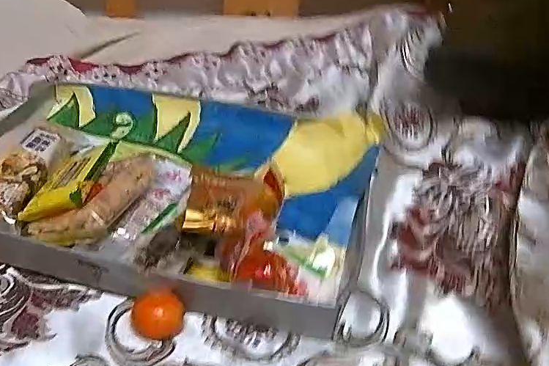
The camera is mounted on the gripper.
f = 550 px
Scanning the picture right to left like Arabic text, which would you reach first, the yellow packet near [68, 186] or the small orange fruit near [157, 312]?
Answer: The small orange fruit.
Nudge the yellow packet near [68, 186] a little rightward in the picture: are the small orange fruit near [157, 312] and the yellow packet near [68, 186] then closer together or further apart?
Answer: Closer together.
